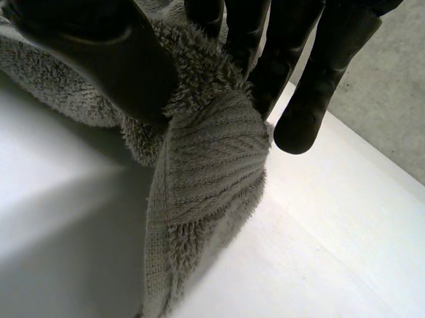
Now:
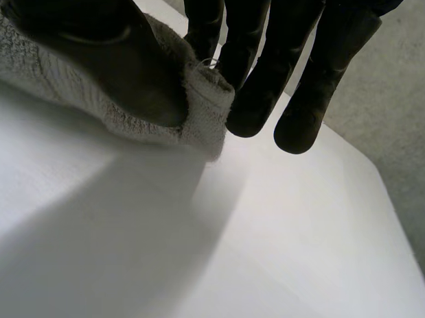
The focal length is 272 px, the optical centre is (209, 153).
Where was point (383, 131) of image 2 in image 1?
out of view
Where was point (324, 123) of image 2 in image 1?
[420, 182]
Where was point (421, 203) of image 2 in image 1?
out of view
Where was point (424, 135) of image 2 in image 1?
out of view
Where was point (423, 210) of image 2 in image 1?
out of view
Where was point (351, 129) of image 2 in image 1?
out of view
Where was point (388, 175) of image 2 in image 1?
out of view
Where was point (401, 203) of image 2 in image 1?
out of view
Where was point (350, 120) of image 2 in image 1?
out of view
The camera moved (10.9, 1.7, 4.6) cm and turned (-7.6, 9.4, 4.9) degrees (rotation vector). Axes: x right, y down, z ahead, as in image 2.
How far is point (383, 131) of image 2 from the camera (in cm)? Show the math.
Match in image 1: out of view, so can't triangulate
Depth by eye ≈ 63.6 cm
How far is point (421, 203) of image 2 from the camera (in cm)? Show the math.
Match in image 1: out of view, so can't triangulate
Depth by eye ≈ 67.1 cm
